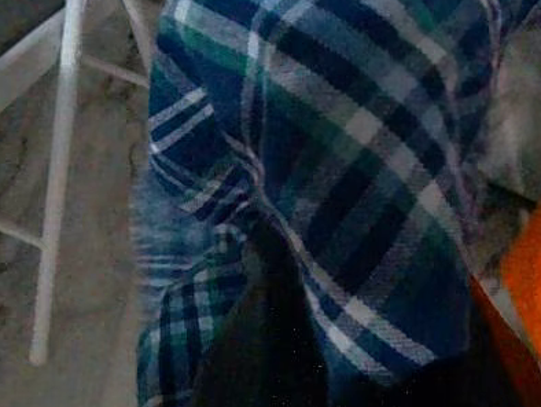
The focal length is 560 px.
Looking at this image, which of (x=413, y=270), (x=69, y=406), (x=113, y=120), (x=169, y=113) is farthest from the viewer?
(x=113, y=120)

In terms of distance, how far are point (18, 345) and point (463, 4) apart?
0.779 meters

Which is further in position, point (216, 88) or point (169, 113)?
point (169, 113)

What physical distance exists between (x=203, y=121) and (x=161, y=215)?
0.032m

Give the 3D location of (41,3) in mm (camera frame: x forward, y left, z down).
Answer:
(543, 215, -188)

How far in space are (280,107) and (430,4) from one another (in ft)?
0.068

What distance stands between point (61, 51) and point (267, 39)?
0.534 m

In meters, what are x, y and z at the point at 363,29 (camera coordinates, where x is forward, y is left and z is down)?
(0.062, -0.010, -0.019)

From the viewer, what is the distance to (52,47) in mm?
544

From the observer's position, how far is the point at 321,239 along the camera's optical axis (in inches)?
2.35

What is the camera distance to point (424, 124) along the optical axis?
6.0 centimetres

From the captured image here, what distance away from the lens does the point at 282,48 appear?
6.4cm

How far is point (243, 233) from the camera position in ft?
0.378

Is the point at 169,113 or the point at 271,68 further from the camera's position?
the point at 169,113

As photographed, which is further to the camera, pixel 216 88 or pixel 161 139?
pixel 161 139

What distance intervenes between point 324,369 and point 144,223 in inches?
3.37

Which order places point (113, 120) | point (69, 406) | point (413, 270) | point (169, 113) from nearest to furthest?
point (413, 270) → point (169, 113) → point (69, 406) → point (113, 120)

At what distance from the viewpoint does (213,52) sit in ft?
0.236

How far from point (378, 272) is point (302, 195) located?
1.2cm

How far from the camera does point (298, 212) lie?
0.061 meters

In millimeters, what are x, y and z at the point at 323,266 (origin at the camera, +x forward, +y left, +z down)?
(60, -6, 7)

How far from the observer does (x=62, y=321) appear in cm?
75.4

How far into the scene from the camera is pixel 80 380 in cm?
71.6
